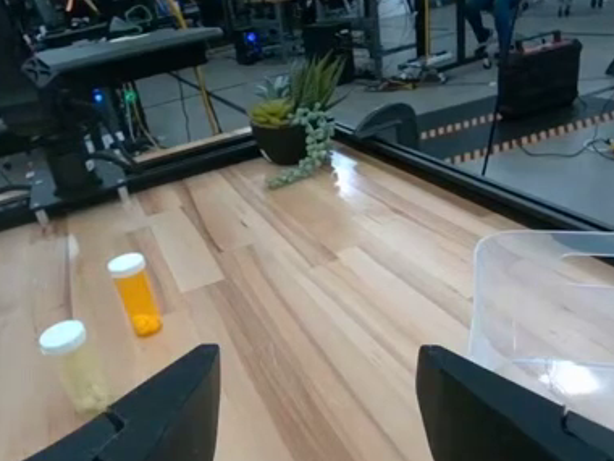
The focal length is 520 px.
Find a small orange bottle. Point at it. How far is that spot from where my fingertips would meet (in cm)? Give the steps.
Where the fingertips would meet: at (325, 364), depth ≈ 10.9 cm
Small orange bottle: at (126, 269), depth ≈ 37.4 cm
Forward = object depth - fingertip depth = 37.4 - 10.9 = 26.5 cm
Right of the fingertips ≈ -11.7 cm
Down from the fingertips ≈ -2.3 cm
Straight-line distance = √(forward² + right² + down²) = √(26.5² + (-11.7)² + (-2.3)²) = 29.1 cm
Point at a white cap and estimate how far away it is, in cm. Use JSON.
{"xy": [62, 337], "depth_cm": 30.4}
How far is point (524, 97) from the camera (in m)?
3.276
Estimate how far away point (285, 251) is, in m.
0.488
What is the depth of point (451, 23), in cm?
479.3
